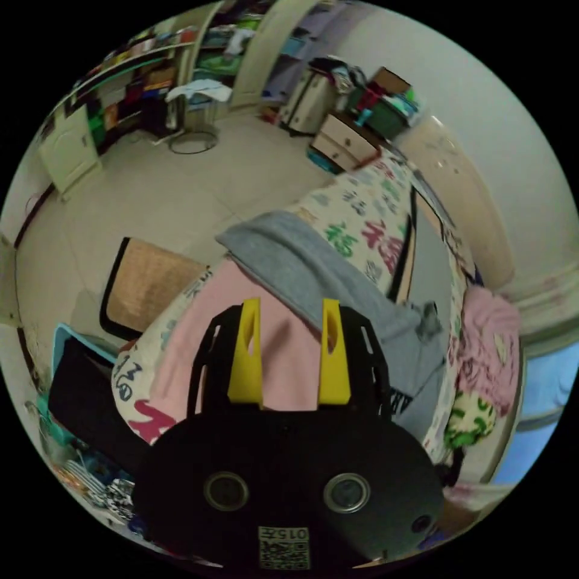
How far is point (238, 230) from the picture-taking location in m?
0.354

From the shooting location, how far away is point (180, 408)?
0.836ft

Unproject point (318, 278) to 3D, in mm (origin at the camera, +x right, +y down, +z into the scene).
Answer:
(63, -40, 386)

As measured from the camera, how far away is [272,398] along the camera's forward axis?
304mm

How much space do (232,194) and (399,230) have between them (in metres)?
1.176

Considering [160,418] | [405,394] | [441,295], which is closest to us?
[160,418]

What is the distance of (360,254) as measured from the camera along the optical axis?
56.7 centimetres

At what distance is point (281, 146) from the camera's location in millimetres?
1466

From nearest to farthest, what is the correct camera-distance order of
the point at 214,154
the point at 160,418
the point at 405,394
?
the point at 160,418
the point at 405,394
the point at 214,154

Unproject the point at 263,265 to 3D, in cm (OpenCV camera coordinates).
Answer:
(-6.0, -6.6, 35.2)

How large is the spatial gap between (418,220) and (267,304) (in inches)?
51.03

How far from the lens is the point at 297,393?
317 millimetres

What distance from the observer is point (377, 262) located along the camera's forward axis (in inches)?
23.10

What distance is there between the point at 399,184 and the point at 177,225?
169.1cm

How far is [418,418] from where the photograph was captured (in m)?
0.517

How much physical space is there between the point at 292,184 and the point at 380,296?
4.659 feet

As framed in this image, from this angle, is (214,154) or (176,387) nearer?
(176,387)

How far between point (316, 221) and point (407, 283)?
0.490 m

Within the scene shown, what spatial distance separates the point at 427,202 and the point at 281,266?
1.927 meters

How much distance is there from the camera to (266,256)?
357 mm

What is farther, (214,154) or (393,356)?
(214,154)

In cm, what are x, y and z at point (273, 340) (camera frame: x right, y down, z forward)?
(-3.5, 8.7, 32.8)

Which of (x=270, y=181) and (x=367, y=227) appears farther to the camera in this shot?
(x=270, y=181)
